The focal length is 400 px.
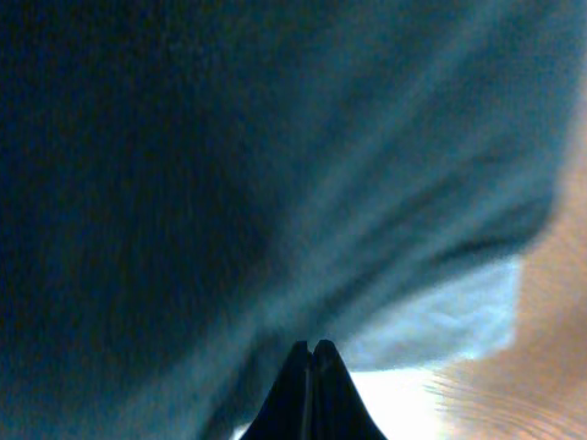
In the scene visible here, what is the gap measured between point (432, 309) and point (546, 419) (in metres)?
0.338

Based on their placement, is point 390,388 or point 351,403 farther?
point 390,388

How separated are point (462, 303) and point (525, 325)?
0.196 m

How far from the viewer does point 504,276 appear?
0.640 ft

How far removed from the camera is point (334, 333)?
188mm

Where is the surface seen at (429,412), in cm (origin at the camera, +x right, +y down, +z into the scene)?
(12.3, 17.3, 34.8)

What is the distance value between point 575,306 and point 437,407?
6.23 inches

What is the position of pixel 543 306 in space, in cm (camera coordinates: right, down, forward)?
(22.2, 7.6, 33.6)

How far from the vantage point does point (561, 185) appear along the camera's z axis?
0.292m

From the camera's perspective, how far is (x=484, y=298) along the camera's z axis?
196 mm

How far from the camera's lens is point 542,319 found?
34.3 centimetres

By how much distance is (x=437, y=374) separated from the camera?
33.2 centimetres

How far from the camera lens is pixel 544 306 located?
336 mm

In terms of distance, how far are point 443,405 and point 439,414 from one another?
12 millimetres

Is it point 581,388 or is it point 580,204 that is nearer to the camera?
point 580,204

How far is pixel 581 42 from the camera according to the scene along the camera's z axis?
9.92 inches
